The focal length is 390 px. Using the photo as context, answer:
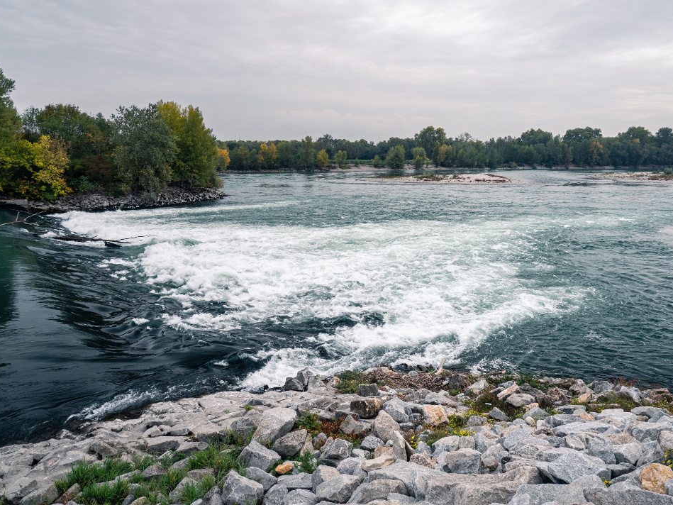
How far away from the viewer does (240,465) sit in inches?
191

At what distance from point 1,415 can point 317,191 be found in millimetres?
54014

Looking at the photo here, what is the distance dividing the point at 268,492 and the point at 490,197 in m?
51.7

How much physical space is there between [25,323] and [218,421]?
866 cm

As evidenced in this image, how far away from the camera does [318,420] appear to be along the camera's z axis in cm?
613

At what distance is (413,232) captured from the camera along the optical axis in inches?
1039

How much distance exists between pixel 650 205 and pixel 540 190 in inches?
836

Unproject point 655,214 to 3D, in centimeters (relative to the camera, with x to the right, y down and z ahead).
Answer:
(2760, -328, 3476)

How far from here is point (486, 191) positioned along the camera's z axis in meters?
59.8

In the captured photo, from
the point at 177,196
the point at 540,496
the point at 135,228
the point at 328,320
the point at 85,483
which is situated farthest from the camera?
the point at 177,196

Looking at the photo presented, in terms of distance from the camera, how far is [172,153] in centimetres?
4614

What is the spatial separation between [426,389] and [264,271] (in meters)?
10.5

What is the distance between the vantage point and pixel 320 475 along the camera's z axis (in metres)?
4.54

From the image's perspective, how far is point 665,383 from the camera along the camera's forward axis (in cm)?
915

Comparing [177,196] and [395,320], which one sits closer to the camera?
[395,320]

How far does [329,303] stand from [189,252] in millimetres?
10281

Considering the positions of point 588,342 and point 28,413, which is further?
point 588,342

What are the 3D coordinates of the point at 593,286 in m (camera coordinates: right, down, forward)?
(9.97, 1.31, 15.49)

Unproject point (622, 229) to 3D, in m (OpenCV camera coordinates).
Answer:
(19.69, -1.59, 27.61)

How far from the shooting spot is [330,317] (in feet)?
40.8

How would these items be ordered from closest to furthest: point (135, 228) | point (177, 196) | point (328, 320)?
point (328, 320)
point (135, 228)
point (177, 196)

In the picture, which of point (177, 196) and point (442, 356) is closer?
point (442, 356)

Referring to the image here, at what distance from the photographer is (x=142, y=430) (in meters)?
6.46
